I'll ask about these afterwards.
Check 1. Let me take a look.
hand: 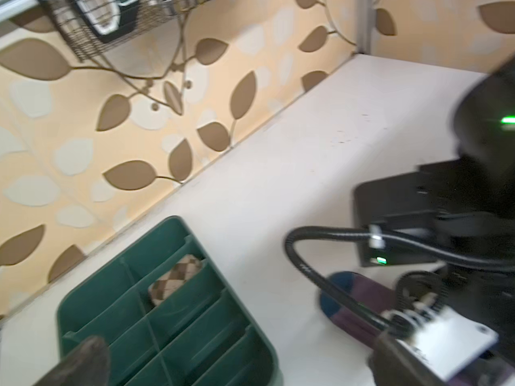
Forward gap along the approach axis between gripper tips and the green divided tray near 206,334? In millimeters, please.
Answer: 202 mm.
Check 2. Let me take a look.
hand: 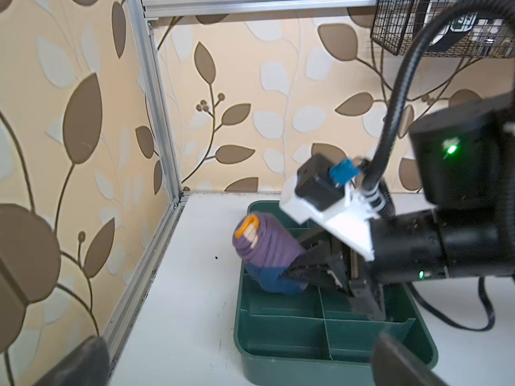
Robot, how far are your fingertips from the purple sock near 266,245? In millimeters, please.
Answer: 178 mm.
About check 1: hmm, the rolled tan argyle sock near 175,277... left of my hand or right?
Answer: Left.
